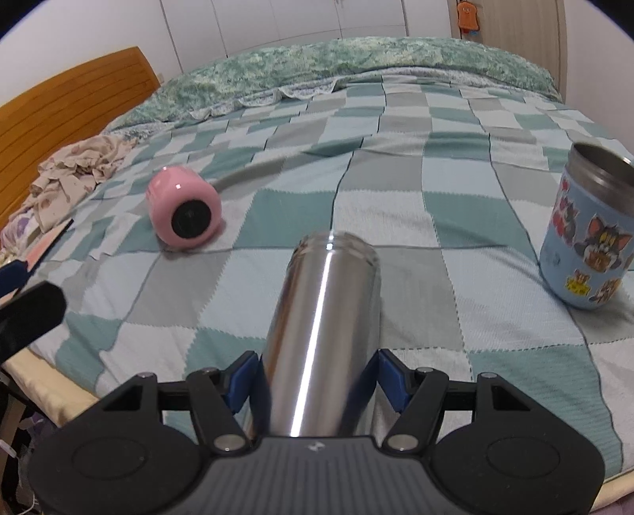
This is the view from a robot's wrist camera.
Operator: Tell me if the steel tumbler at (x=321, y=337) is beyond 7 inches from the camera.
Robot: Nope
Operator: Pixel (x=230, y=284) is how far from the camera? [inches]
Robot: 10.2 inches
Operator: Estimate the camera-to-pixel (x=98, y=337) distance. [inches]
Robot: 9.2 inches
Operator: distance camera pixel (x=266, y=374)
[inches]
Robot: 4.6 inches
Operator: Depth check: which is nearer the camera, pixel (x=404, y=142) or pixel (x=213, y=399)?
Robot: Pixel (x=213, y=399)
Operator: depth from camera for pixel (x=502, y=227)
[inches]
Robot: 9.6 inches
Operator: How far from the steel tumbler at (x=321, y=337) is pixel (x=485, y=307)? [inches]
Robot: 5.4 inches
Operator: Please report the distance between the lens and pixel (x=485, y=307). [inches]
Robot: 7.5 inches
